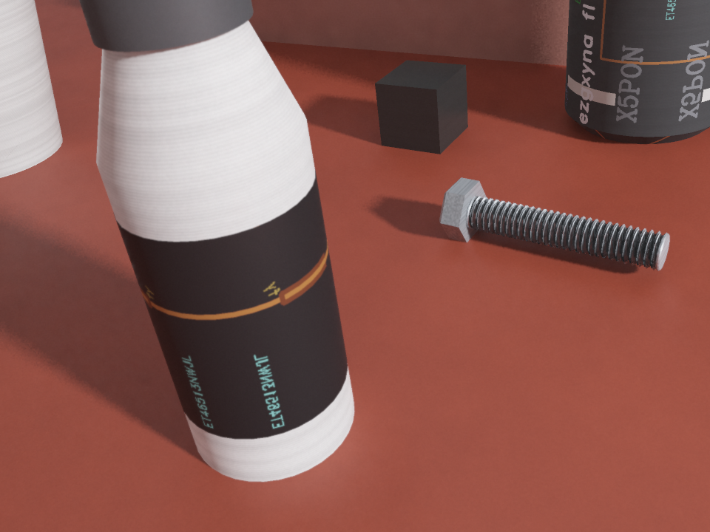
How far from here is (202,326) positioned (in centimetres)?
15.0

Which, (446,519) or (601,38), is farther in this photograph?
(601,38)

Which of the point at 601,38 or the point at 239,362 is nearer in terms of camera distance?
the point at 239,362

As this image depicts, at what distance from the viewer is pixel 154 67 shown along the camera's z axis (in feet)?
0.41

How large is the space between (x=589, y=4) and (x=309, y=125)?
0.455 feet

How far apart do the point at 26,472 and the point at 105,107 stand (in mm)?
106

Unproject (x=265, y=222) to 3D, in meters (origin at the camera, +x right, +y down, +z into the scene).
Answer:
(-0.017, -0.008, 0.140)

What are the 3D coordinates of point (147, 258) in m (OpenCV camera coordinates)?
(-0.041, -0.002, 0.144)

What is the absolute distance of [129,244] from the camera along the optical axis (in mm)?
147

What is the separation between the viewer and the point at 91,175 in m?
0.34

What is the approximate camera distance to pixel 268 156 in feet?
0.44

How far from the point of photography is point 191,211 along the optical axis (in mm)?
134

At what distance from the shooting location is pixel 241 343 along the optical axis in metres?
0.15

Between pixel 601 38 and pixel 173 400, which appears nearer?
pixel 173 400

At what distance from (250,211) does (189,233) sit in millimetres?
12

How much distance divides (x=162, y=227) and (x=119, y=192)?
0.01m

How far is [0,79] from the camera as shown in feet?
1.06

